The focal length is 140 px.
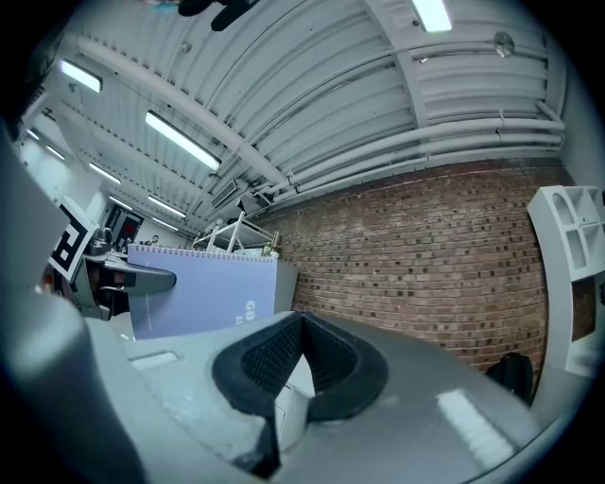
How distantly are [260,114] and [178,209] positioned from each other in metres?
4.272

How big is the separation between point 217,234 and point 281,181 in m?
1.312

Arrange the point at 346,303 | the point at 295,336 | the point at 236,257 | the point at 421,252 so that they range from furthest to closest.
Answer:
1. the point at 346,303
2. the point at 421,252
3. the point at 236,257
4. the point at 295,336

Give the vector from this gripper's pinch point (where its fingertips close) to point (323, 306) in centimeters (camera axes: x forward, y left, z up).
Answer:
(116.7, -20.4, -55.7)

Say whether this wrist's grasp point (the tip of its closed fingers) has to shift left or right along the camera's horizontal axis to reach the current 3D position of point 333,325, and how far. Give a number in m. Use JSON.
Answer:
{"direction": "right", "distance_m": 0.027}

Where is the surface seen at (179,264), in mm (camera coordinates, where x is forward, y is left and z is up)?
(171, 183, -32)

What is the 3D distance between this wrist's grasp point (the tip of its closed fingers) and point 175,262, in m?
0.191

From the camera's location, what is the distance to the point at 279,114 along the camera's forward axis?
1250 mm

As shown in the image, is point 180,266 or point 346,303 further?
point 346,303

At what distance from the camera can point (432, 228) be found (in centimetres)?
93.5

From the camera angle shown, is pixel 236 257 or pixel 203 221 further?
pixel 203 221

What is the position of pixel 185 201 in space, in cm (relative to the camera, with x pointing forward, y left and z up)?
(333.9, 335.6, 115.9)

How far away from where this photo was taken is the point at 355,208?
58.32 inches

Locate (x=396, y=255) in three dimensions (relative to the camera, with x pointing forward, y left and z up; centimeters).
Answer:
(105.7, -77.4, -11.2)

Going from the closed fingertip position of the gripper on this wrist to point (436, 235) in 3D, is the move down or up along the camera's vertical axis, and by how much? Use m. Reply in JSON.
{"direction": "up", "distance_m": 0.104}

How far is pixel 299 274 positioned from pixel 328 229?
0.616 m

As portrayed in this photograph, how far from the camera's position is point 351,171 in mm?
1385

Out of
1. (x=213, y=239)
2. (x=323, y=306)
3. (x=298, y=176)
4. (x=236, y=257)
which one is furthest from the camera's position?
(x=213, y=239)

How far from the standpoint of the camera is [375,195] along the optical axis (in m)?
1.388

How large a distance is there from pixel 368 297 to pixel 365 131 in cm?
169.1

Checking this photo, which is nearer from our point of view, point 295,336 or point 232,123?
point 295,336

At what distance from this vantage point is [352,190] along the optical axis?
160.5 centimetres

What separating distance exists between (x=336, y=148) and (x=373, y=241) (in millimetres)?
1219

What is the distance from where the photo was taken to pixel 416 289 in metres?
0.870

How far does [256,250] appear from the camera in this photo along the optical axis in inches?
47.76

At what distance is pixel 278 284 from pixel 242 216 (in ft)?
2.947

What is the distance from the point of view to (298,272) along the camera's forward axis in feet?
5.311
